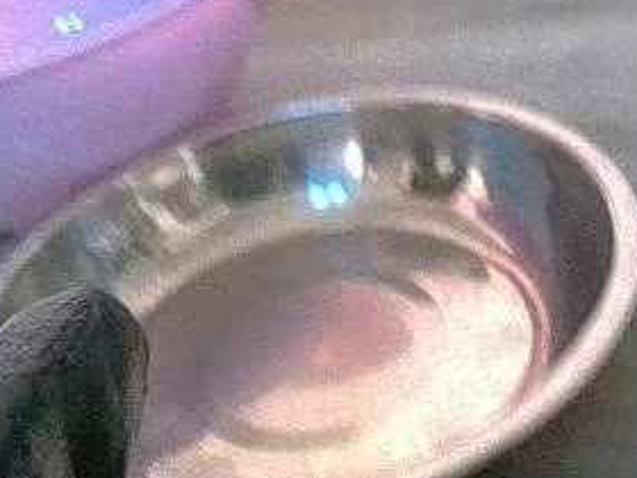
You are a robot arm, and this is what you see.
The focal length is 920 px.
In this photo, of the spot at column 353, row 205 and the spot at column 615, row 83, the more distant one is the spot at column 615, row 83.
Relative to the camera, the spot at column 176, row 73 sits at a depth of 9.3 inches.
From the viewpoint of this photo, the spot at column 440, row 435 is 6.5 inches away.
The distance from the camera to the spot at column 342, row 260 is 8.6 inches.
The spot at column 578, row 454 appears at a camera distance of 6.4 inches.
